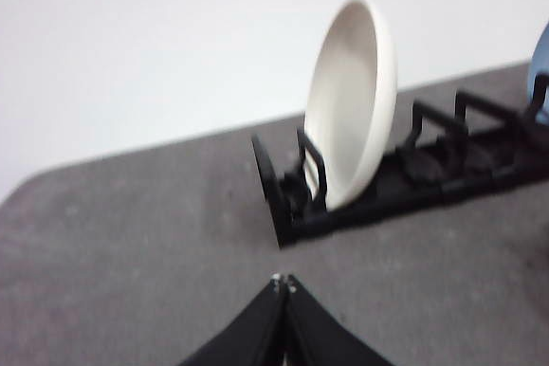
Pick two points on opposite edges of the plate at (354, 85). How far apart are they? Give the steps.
Real size ≈ 17.4 cm
Edge pixels: (332, 209), (368, 5)
Size in pixels = √((368 − 332)² + (209 − 5)²) = 207 px
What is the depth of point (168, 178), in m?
0.608
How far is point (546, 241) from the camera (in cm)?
34.8
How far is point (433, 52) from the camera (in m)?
0.795
